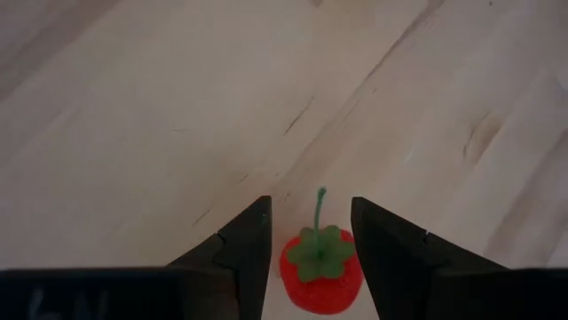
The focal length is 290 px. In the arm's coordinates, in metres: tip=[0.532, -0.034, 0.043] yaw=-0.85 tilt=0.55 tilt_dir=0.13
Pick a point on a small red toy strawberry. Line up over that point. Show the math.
Small red toy strawberry: at (321, 270)
Where the gripper would land: (279, 207)
Gap right in the picture ≈ 0.008 m
Gap up in the picture ≈ -0.024 m
Picture right, in the arm's axes = (cos(yaw), sin(yaw)) = (cos(-0.85), sin(-0.85)) = (0.660, -0.751)
Picture up, in the arm's axes = (-sin(yaw), cos(yaw)) = (0.751, 0.660)
Move = gap right × picture right + gap up × picture up = 0.008 × (0.660, -0.751) + (-0.024) × (0.751, 0.660) = (-0.013, -0.022) m
Target = tip + move = (0.532, -0.034) + (-0.013, -0.022) = (0.519, -0.056) m
Length of the move = √((-0.013)² + (-0.022)²) = 0.026 m
Lined up before the move (within 0.02 m)? 0.026 ≥ 0.02, so no
